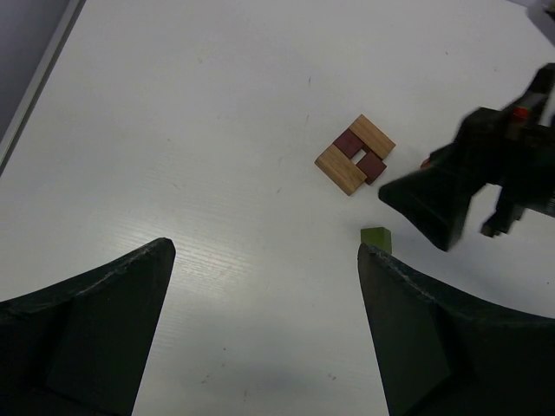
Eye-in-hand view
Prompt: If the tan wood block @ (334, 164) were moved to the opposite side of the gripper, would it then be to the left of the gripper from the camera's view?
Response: yes

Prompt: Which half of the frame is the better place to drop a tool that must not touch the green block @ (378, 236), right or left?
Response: left

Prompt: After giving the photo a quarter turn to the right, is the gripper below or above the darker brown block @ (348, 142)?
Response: above

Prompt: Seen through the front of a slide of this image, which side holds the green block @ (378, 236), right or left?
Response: right

